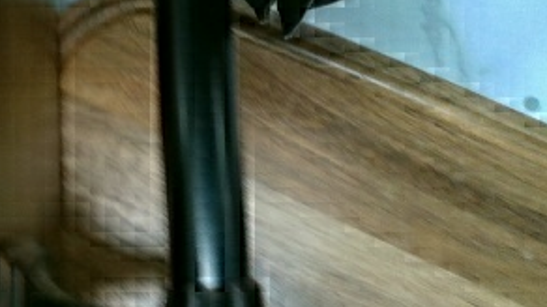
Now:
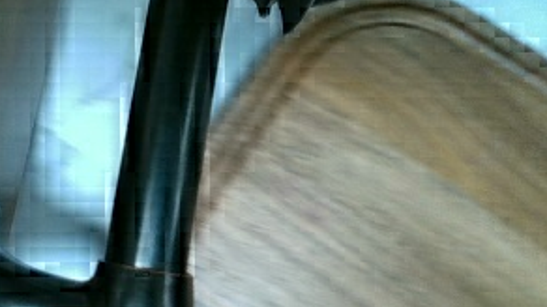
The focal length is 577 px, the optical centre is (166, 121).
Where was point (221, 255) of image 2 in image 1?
hidden
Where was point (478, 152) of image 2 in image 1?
hidden
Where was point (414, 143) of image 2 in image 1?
hidden
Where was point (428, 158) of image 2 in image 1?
hidden
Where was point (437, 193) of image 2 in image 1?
hidden
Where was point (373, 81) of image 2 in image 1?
[126, 72]
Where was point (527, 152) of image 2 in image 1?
[279, 113]
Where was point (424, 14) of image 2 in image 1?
out of view
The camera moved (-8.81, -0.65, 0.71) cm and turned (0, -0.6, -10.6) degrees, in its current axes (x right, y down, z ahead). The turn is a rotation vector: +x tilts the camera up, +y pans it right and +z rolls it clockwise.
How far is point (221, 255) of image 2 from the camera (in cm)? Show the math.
Same point in image 1: hidden, so can't triangulate
Depth ≈ 21.2 cm
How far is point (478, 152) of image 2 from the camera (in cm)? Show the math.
Same point in image 1: hidden, so can't triangulate
Depth ≈ 21.6 cm
